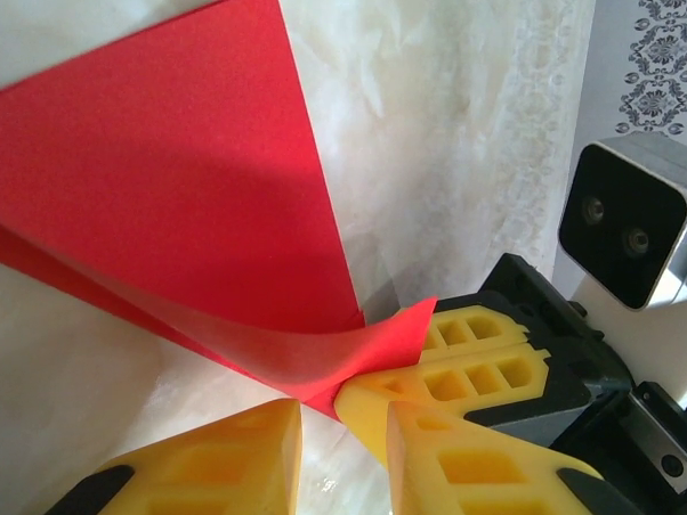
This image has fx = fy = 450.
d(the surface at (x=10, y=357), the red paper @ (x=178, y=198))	3.9 centimeters
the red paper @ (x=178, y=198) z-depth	8.9 centimeters
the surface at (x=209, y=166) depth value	9.3 centimeters
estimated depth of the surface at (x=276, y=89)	10.5 centimeters
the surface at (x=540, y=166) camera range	38.4 centimeters
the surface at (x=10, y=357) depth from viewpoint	6.8 centimeters
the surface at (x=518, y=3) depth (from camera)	25.0 centimeters
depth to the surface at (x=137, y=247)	8.3 centimeters
